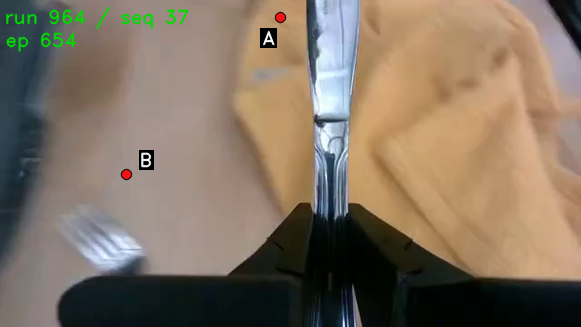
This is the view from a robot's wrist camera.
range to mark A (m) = 0.254
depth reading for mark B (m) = 0.197
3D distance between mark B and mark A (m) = 0.177
